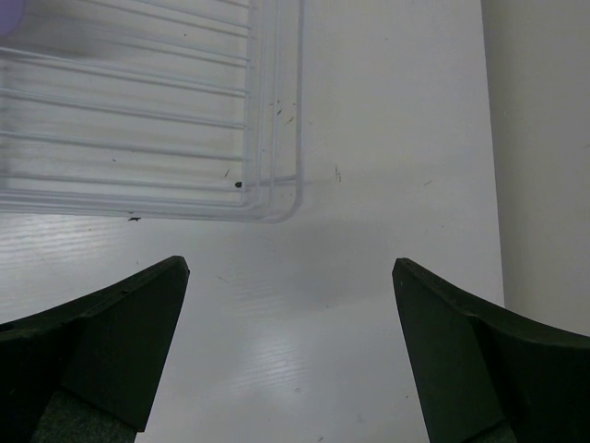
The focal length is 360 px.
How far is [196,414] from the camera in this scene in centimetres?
32.8

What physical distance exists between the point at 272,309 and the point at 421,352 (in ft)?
0.838

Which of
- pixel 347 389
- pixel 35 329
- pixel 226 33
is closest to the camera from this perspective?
pixel 35 329

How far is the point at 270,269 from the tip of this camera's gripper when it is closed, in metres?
0.210

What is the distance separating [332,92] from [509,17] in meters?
0.286

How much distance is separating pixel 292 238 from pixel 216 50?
193 mm

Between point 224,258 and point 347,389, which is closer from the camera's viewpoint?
point 224,258

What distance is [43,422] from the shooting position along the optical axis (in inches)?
2.92

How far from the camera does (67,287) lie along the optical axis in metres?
0.289

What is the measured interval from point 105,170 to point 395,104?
0.309 meters

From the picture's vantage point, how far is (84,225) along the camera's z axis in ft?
0.965

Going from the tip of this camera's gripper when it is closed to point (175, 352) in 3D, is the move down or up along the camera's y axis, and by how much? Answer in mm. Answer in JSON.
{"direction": "down", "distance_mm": 100}

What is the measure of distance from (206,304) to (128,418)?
231mm

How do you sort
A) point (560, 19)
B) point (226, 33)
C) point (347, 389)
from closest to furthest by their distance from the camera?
point (226, 33) → point (347, 389) → point (560, 19)

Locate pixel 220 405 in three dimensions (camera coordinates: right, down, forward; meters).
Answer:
(-0.077, 0.175, 0.336)

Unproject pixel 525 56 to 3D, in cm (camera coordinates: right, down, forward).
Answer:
(28.2, -20.5, 45.4)

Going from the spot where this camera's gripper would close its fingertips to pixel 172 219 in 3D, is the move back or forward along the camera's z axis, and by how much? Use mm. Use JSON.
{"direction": "forward", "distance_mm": 171}

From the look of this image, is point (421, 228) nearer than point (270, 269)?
No

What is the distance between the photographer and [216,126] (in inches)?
13.22

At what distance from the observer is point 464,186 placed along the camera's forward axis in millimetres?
453

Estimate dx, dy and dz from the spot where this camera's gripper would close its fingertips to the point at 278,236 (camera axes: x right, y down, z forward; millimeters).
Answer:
(-18, -1, 209)

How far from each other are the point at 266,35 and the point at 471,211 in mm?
320

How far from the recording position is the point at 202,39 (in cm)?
33.1

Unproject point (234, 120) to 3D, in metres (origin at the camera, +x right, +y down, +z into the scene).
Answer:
(-0.065, -0.093, 0.342)

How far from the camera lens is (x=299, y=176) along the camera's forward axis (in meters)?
0.367

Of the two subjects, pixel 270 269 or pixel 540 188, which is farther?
pixel 540 188

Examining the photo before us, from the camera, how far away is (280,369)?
14.11 inches
